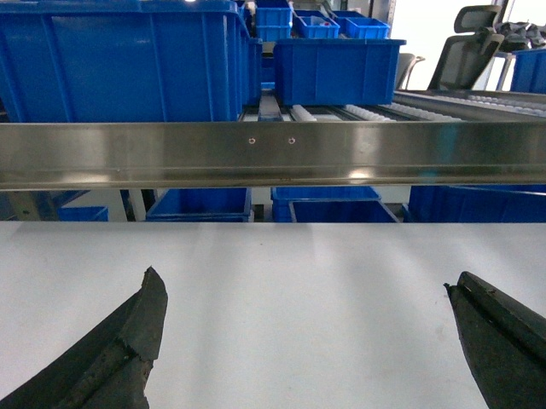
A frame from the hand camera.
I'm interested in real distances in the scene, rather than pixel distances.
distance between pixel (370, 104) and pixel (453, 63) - 51.7in
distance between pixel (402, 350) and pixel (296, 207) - 35.4in
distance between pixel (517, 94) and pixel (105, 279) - 54.4in
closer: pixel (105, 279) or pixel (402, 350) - Pixel (402, 350)
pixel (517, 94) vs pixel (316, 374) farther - Pixel (517, 94)
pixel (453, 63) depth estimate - 76.5in
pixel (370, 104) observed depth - 38.5in
